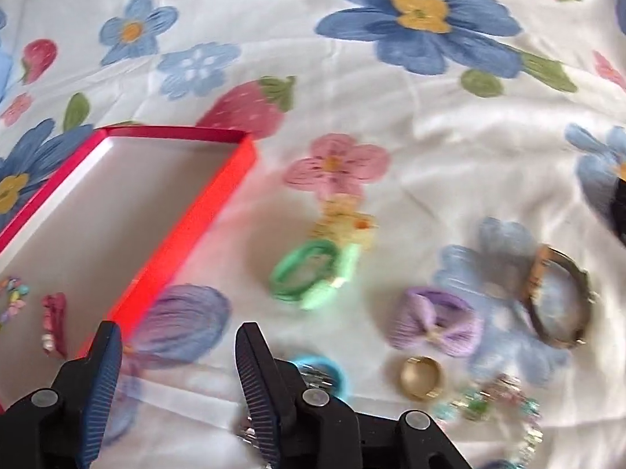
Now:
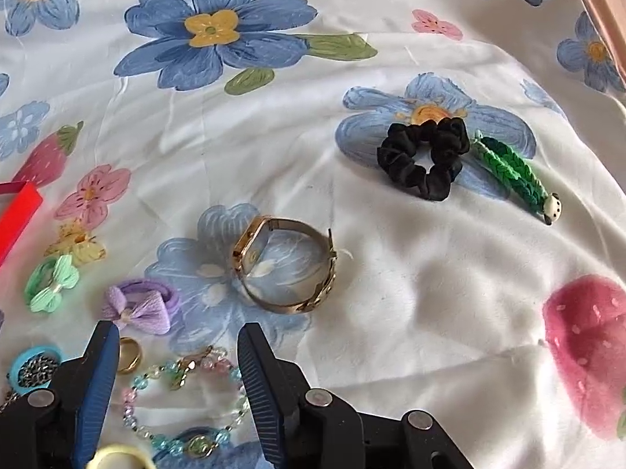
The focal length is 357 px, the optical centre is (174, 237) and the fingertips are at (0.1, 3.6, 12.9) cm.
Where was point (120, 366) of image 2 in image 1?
[412, 389]
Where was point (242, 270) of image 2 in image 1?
[533, 298]
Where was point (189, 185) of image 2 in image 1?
[460, 187]
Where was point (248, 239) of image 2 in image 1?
[542, 267]
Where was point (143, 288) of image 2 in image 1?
[446, 301]
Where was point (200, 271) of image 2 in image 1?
[486, 289]
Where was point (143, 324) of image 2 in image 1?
[450, 344]
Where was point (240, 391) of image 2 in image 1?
[530, 424]
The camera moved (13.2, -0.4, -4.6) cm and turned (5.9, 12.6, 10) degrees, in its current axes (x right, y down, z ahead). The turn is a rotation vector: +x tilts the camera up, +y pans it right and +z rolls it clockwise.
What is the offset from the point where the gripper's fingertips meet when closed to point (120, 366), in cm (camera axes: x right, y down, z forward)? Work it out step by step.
In image 1: (412, 389)
Lens distortion: too large to triangulate
Estimated depth ≈ 19.4 cm
Right of the camera ≈ -3.1 cm
Down from the camera ≈ 7.4 cm
From the fingertips = (right, down, depth) − fingertips = (-3.1, 7.4, 19.4) − (0.1, 3.6, 12.9) = (-3.2, 3.8, 6.5) cm
Between the fingers? no
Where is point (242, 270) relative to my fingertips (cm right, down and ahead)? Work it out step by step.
In image 1: (533, 298)
Lens distortion: too large to triangulate
Estimated depth ≈ 20.2 cm
Right of the camera = (x − centre x) × depth ÷ focal length = (242 − 174) × 20.2 ÷ 357 = 3.8 cm
Down from the camera = (y − centre y) × depth ÷ focal length = (270 − 237) × 20.2 ÷ 357 = 1.9 cm
From the fingertips = (right, down, depth) − fingertips = (3.8, 1.9, 20.2) − (0.1, 3.6, 12.9) = (3.7, -1.7, 7.3) cm
Between the fingers? no
